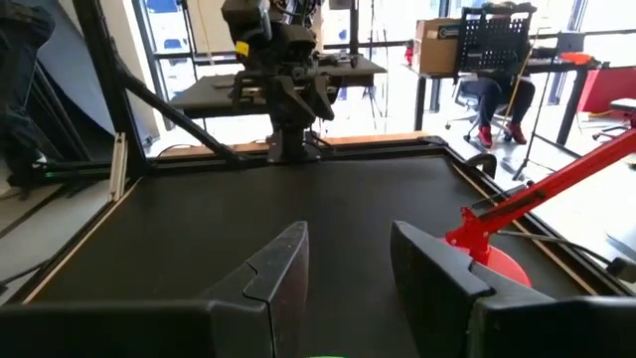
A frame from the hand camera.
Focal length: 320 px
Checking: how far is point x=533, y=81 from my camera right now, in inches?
I'd estimate 112.5in.
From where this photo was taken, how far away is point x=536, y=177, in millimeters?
It's about 2534mm away.
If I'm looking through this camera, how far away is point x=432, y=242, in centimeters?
The depth is 8.7cm.
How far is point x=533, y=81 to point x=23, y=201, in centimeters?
Best guess: 435.7cm.
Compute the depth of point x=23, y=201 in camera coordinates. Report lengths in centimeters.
248.4cm or so.
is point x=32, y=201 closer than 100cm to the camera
no
